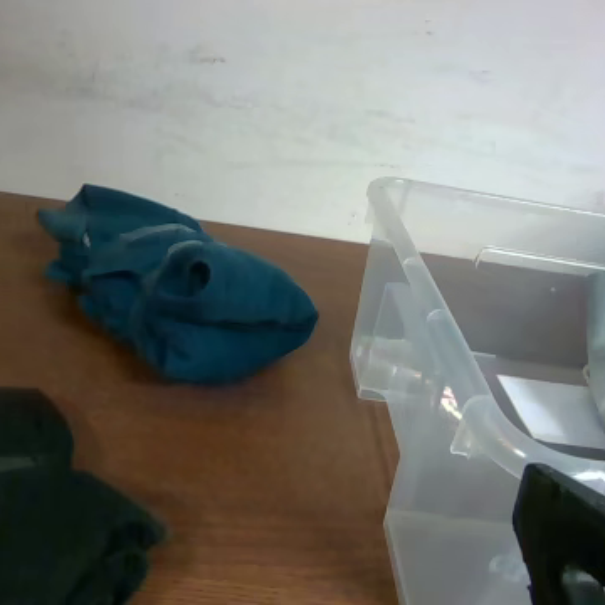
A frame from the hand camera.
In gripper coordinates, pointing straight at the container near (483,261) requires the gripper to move down.
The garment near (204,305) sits 27cm from the gripper's fingertips.
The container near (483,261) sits 37cm from the gripper's fingertips.
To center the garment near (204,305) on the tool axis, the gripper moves 3cm left and 9cm down.
